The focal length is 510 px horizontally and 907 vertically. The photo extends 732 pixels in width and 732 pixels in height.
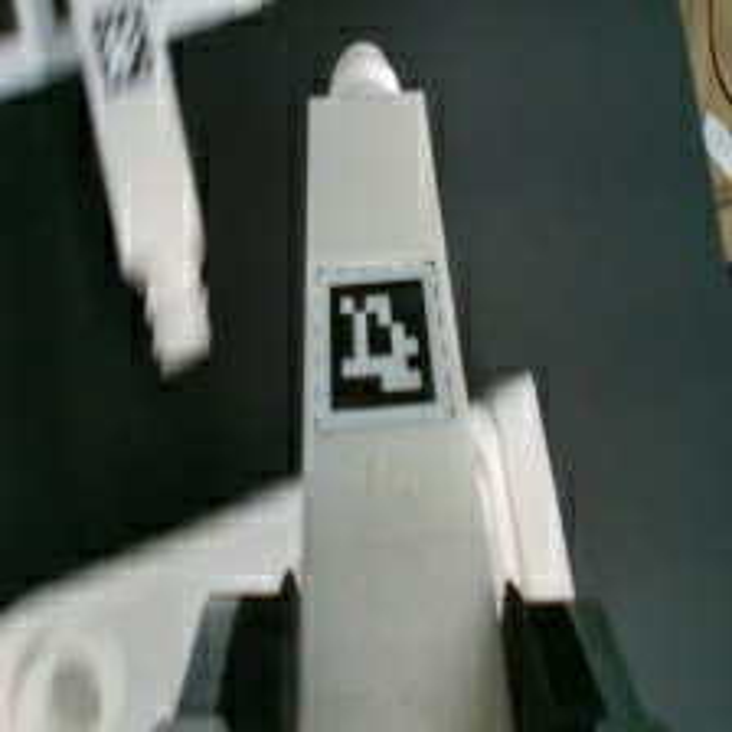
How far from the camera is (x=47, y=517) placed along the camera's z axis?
0.217 m

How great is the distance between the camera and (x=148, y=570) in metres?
0.223

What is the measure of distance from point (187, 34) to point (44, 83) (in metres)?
0.064

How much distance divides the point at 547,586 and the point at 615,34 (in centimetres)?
17.6

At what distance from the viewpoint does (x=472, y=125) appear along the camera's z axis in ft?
0.877

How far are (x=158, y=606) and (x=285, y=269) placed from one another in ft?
0.331

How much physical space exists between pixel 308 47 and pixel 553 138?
132 millimetres

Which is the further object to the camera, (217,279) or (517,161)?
(517,161)

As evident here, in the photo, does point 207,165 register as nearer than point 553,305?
Yes

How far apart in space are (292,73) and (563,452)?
0.571 feet

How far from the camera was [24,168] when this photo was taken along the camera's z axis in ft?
0.748

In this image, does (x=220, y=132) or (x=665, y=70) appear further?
(x=665, y=70)

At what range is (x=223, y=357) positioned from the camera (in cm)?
23.8

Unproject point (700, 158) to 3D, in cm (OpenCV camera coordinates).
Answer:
(19.1, -6.6, 30.0)

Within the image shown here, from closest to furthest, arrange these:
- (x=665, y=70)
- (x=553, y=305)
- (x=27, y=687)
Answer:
(x=27, y=687) < (x=553, y=305) < (x=665, y=70)

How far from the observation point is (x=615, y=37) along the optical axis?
290 millimetres

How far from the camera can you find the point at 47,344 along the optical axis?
222mm

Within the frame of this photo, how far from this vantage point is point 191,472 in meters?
0.231

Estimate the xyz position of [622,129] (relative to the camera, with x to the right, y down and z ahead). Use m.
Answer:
(0.139, -0.072, 0.287)

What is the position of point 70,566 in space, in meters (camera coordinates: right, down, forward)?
(-0.127, 0.049, 0.218)

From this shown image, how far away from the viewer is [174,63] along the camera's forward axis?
0.801ft

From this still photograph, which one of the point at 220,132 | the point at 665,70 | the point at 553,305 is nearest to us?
the point at 220,132

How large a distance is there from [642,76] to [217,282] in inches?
9.47
